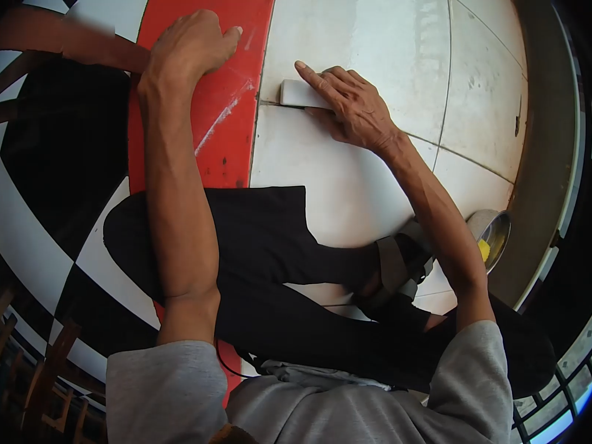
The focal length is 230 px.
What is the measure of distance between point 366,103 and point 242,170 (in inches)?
7.75

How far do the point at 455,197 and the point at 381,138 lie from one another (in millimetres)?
300

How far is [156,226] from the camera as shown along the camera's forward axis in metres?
0.189

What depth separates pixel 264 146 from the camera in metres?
0.326

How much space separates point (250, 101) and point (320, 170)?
0.493 feet

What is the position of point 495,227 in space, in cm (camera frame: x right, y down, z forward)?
(57.8, 0.9, 46.6)

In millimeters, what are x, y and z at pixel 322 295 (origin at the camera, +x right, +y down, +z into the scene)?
(58, 157, 470)

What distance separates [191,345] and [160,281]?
0.271 ft

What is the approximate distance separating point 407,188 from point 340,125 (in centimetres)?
12.6

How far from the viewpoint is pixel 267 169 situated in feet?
1.126

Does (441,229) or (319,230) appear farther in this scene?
(319,230)

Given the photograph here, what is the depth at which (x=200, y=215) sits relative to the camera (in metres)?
0.208

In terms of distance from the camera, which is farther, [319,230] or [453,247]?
[319,230]

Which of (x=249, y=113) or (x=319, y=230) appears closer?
(x=249, y=113)

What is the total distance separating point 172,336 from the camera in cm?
18.0

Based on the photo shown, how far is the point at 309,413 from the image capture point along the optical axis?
17.7 cm

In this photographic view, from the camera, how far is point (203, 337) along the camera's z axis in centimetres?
19.6

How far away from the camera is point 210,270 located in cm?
24.1

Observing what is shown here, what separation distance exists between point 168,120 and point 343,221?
0.318m

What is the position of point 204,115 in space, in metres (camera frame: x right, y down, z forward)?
(-0.126, -0.150, 0.277)

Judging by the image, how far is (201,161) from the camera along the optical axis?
0.993 feet
